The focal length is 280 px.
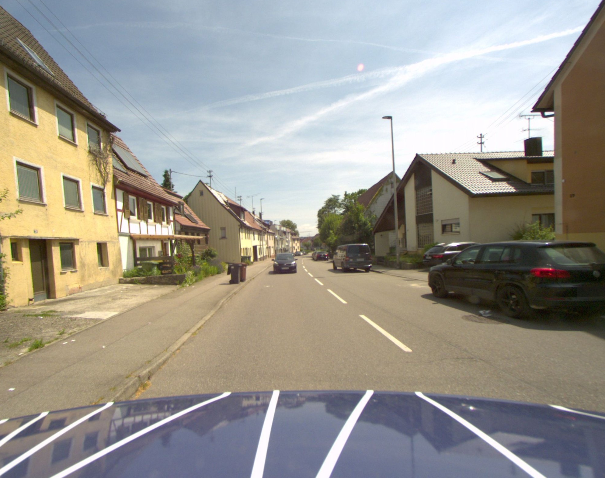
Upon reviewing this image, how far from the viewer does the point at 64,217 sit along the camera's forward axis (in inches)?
354

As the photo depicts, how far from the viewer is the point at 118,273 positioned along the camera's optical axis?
38.3 feet

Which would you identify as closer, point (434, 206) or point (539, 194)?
point (539, 194)

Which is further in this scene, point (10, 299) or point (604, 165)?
point (604, 165)

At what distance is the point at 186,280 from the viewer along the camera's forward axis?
38.8 ft

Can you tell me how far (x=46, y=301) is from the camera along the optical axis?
8000 mm

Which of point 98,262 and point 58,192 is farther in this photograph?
point 98,262

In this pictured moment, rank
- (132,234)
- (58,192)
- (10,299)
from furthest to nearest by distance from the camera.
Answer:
1. (132,234)
2. (58,192)
3. (10,299)

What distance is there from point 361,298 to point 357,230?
88.2 ft

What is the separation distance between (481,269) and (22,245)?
1231 cm

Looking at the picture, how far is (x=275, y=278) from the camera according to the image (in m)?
17.2

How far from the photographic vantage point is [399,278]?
15.6 m

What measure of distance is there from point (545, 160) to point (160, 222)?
23.9 metres

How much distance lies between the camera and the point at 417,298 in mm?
9394

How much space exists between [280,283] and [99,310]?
27.6 ft

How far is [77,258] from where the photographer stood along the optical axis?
924cm

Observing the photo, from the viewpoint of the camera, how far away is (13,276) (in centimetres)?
682

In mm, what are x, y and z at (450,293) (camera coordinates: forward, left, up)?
(8053, -4071, -1530)

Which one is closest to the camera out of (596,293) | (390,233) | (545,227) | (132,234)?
(596,293)

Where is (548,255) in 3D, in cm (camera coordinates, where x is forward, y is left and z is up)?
(580, -469, -34)

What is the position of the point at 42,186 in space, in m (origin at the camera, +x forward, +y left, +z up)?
(8.15, 8.30, 1.66)

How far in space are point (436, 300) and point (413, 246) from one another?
16.3 meters

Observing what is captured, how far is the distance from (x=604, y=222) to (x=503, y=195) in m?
7.76
